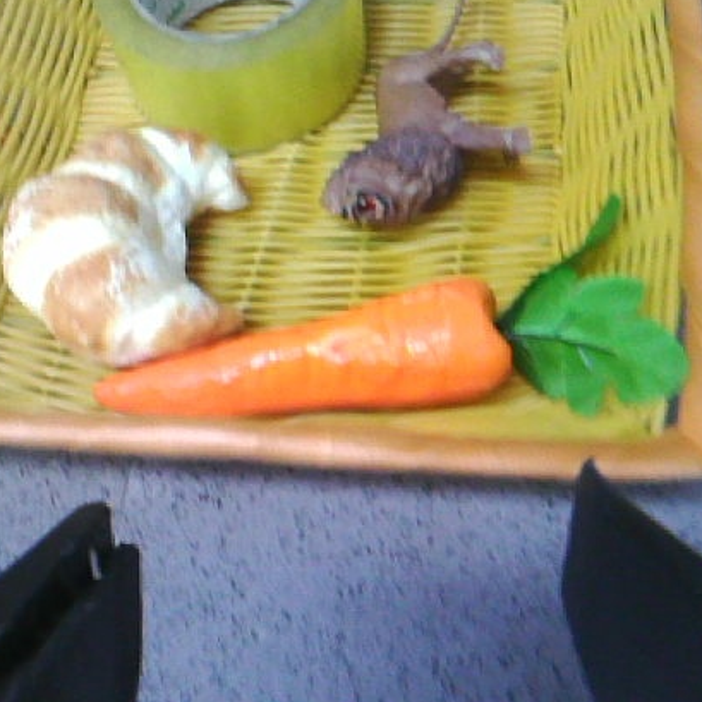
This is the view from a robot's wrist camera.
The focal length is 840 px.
Operator: how far till the fingertips are even with the brown toy @ [409, 170]
(in metres)
Robot: 0.215
Operator: How far does the TCP still need to travel forward to reach the level of the shell-like bun (metres)?
Robot: 0.182
Operator: What forward distance along the gripper's axis separates the fingertips from the tape @ [260, 88] (metres)?
Robot: 0.246
Operator: From the hand camera, give the tape @ [260, 88]'s vertical offset from the gripper centerline. (in metres)
Robot: 0.042 up
Operator: Is the tape @ [260, 88] to your left, gripper-wise? Yes or no?
Robot: Yes.
Operator: Please state the horizontal and vertical adjustment that aligns the gripper's axis with the shell-like bun. (in metres)
Robot: 0.083 to the left, 0.002 up
Operator: Does the brown toy @ [409, 170] sit on the left-hand side of the gripper in this picture? Yes or no?
Robot: No.
